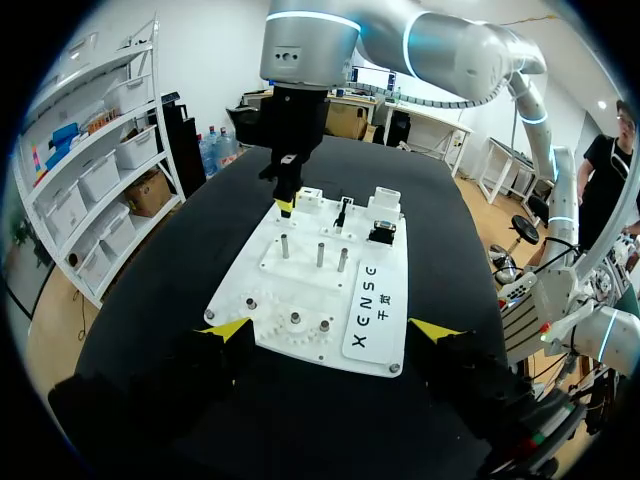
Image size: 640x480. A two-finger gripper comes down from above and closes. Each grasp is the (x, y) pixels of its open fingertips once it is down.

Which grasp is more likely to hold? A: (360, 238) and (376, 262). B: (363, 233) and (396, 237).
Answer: B

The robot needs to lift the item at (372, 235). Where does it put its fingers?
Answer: [[366, 233], [395, 240]]

